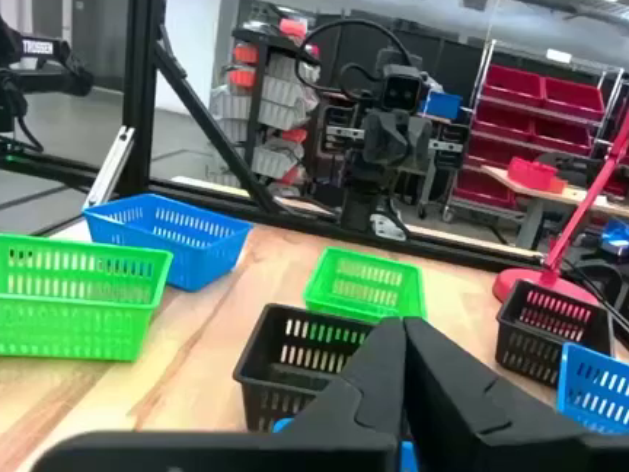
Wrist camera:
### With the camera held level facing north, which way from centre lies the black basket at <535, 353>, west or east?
East.

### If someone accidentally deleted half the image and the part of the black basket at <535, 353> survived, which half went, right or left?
Left.

